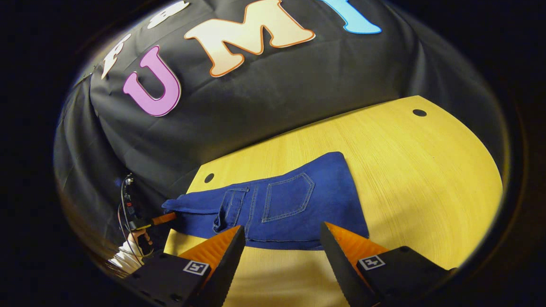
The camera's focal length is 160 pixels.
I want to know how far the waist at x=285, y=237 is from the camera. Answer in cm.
~23.6 centimeters

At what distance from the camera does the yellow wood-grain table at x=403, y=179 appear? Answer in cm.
~23.5 centimeters

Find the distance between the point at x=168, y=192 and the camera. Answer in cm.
~77.3 centimeters

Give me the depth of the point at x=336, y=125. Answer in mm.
~517 millimeters

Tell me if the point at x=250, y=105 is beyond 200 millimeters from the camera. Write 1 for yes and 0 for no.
1

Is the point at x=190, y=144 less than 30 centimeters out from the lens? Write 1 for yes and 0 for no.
0

